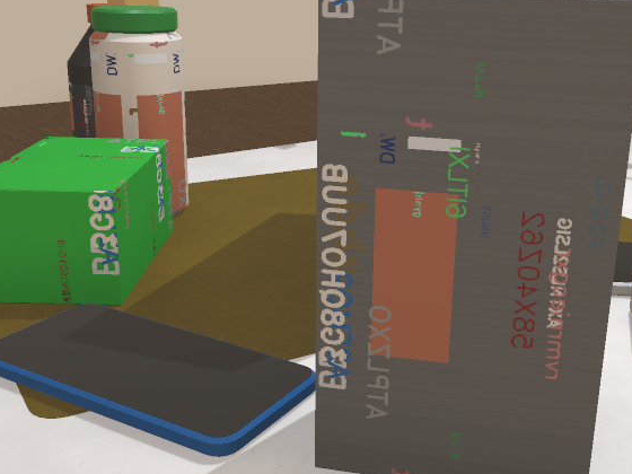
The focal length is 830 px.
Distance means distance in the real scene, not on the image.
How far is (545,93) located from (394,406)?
122 mm

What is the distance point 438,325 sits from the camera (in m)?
0.28

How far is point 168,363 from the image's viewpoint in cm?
37.4

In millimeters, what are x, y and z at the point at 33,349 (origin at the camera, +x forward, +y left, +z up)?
(388, 128, -51)

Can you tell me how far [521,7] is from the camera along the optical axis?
243mm

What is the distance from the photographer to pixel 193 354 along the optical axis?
382mm

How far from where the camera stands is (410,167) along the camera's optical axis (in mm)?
267

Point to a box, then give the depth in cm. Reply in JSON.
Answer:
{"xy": [468, 229], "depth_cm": 26.8}

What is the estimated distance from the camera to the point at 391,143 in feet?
0.87

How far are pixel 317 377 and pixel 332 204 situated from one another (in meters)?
0.07

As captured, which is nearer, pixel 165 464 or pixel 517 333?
pixel 517 333

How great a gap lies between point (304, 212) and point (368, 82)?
360mm

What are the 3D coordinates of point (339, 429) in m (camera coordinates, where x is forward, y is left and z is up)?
(0.304, -0.009, -0.070)

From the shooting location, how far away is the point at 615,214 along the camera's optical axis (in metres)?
0.25

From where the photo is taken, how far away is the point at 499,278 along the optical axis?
270mm

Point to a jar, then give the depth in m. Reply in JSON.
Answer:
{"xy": [141, 82], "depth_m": 0.560}

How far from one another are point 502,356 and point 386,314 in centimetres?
4.2

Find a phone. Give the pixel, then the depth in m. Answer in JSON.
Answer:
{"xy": [152, 376], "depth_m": 0.363}
